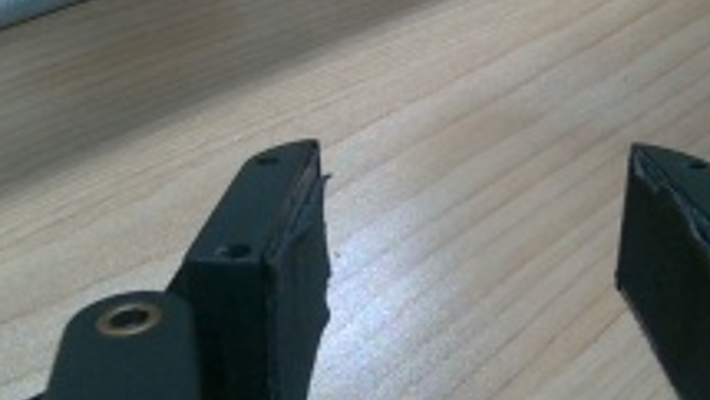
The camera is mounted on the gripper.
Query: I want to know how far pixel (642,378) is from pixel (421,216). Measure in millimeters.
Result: 64
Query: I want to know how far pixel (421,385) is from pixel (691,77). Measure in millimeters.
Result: 132
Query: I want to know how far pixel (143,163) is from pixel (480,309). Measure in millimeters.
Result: 85
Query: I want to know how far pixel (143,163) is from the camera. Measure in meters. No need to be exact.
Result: 0.17
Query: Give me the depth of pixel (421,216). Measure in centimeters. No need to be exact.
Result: 17
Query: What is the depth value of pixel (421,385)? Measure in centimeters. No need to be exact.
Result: 15
